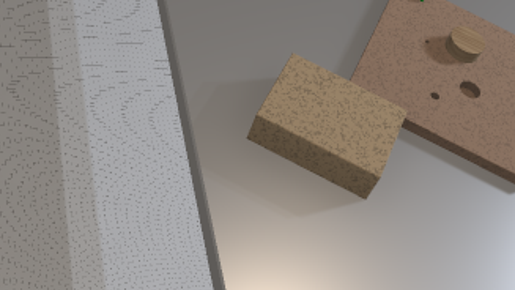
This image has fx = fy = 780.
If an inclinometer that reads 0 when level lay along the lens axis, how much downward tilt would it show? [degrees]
approx. 52 degrees

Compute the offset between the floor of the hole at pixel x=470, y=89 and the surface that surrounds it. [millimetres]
approx. 11 millimeters

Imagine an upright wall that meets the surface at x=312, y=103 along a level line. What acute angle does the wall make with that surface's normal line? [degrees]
approx. 0 degrees

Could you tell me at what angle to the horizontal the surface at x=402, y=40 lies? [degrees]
approx. 0 degrees

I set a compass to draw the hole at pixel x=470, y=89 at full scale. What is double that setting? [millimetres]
approx. 23 millimeters

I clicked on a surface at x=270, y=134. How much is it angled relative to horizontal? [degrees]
approx. 90 degrees

